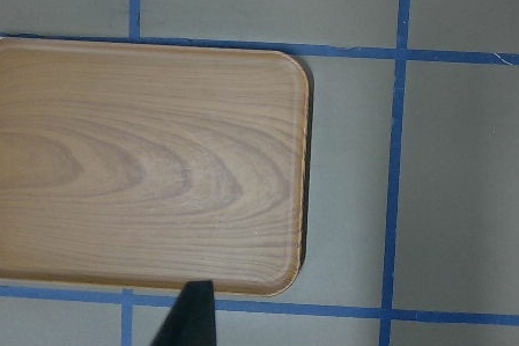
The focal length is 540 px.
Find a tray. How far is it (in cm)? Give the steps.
Pixel: (134, 163)
Edges: (129, 285), (142, 46)
Apparent span = √((142 − 129)² + (285 − 46)²) = 239 px
True span ≈ 22.5 cm
Depth = focal length × true span ÷ apparent span = 540 × 22.5 ÷ 239 = 50.8 cm
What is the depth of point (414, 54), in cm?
48.7
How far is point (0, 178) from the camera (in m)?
0.50
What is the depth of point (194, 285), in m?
0.14
